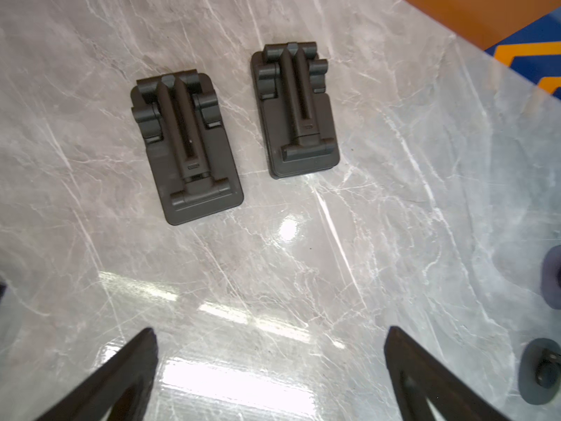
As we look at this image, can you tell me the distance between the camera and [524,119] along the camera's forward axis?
0.318 m

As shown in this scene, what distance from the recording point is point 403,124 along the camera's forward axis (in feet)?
0.886

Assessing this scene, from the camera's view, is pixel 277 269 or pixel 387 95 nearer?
pixel 277 269

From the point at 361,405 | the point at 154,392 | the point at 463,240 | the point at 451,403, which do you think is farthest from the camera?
the point at 463,240

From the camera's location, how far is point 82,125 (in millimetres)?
191

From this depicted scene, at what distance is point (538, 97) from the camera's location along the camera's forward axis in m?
0.323

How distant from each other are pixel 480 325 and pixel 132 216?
0.412 meters

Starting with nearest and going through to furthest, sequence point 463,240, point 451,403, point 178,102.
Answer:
point 451,403 → point 178,102 → point 463,240

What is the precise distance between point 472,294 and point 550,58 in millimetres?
285

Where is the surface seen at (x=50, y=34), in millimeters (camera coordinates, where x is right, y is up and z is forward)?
(-188, 135, 183)

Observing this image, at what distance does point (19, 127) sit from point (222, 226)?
17.7 centimetres

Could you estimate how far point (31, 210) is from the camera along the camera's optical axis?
0.600 feet

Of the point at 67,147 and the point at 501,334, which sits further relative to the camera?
the point at 501,334

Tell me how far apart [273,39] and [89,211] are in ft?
0.738

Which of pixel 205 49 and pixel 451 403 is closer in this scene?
pixel 451 403

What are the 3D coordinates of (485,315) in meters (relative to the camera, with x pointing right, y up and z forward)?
(0.256, -0.123, 0.305)

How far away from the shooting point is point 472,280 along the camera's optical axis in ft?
0.980

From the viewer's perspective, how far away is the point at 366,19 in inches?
10.10

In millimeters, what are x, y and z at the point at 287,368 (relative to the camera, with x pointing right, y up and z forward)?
(6, -149, 240)

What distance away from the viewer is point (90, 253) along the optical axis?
0.194m

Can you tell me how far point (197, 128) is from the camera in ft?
0.622

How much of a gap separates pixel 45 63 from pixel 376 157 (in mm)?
313

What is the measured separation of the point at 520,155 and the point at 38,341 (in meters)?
0.551
